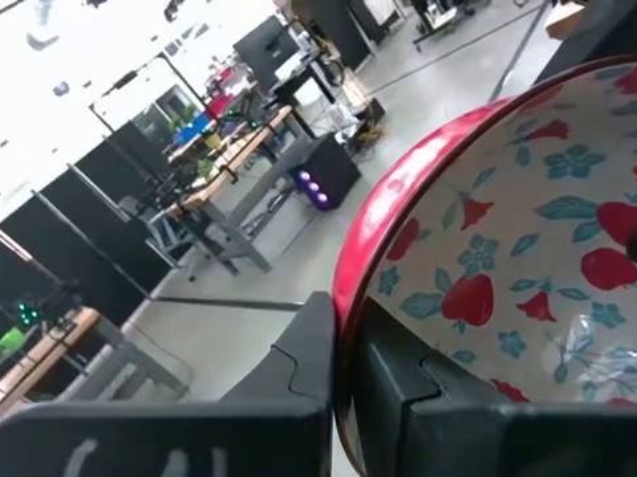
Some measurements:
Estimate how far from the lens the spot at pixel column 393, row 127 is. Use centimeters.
roughly 433.5 centimeters

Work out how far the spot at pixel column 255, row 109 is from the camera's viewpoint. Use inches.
roughly 164.8 inches

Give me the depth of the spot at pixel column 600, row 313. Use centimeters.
roughly 14.9 centimeters

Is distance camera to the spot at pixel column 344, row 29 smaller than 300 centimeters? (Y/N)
N

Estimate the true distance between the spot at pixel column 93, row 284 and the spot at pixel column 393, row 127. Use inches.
roughly 130.0 inches

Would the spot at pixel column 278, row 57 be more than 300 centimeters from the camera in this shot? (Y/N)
Y

